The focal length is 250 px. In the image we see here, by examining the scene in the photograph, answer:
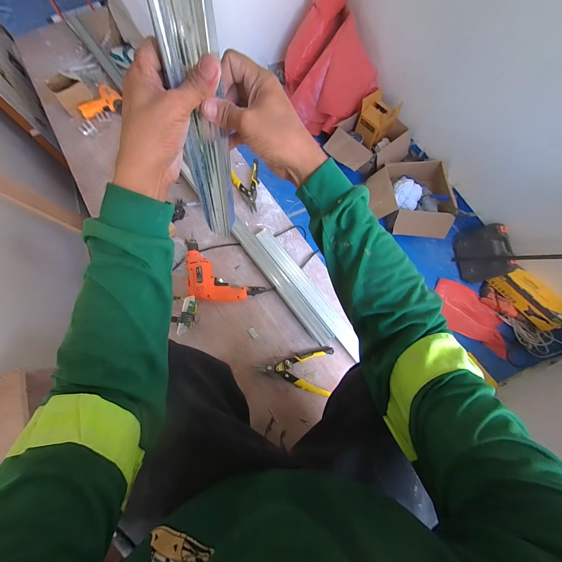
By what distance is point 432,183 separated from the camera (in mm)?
1618

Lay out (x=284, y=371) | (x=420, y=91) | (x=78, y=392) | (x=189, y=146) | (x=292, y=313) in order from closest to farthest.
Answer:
(x=78, y=392), (x=189, y=146), (x=284, y=371), (x=292, y=313), (x=420, y=91)

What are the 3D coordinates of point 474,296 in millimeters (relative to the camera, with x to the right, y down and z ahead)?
(1117, 92, 1450)

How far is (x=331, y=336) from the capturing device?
2.422ft

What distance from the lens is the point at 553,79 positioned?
3.654 ft

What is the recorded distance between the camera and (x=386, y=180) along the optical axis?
1570mm

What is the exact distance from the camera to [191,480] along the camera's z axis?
342 mm

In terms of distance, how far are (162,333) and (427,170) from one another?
1.801 meters

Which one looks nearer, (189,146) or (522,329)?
(189,146)

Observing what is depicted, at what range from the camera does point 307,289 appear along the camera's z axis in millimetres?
799

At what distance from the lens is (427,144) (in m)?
1.756

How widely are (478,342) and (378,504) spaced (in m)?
1.536

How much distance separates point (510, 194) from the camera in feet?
4.609

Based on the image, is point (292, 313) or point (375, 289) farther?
point (292, 313)

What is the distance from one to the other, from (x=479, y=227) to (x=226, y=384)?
1.680 m

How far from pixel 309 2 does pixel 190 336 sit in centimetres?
222.9

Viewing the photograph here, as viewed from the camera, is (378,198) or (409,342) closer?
(409,342)

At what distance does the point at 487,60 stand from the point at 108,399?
2099 mm

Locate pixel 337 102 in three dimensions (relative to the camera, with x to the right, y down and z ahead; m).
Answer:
(0.384, -1.214, 1.710)

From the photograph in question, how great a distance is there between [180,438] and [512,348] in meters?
1.778

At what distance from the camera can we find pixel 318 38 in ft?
5.606

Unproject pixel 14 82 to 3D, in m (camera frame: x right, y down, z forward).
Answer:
(-1.198, -0.891, 1.131)

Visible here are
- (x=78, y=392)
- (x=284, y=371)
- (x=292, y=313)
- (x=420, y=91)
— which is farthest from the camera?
(x=420, y=91)
